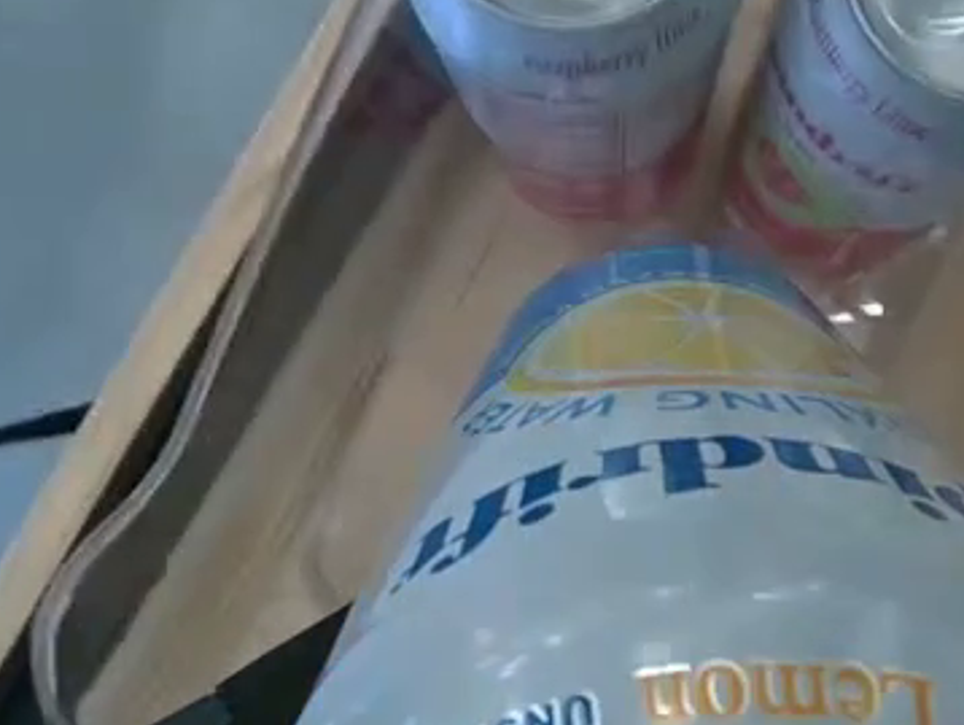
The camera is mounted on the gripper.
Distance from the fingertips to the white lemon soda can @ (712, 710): 59 millimeters.
